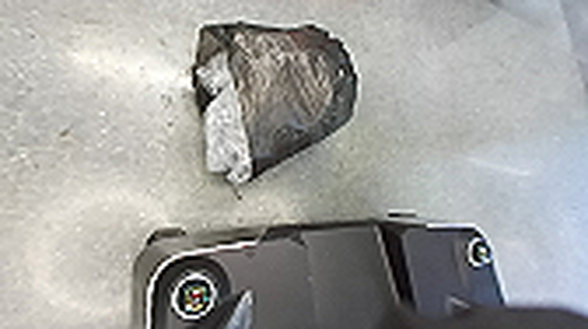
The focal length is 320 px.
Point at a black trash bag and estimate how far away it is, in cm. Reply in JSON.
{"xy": [278, 78], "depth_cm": 58.7}
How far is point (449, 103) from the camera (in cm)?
114.9
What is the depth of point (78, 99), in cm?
65.7
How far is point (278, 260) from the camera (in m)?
0.49
